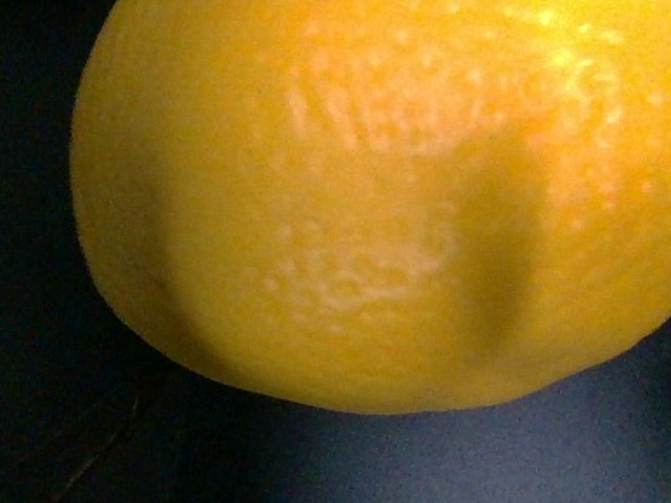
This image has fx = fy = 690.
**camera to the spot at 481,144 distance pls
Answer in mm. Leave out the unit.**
61

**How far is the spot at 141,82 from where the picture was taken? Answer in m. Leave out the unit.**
0.072

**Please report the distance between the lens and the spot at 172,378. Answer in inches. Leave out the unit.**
3.8

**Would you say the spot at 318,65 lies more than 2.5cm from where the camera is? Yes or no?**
yes

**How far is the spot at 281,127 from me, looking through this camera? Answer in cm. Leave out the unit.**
6.4

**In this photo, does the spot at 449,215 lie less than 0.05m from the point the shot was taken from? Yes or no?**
no

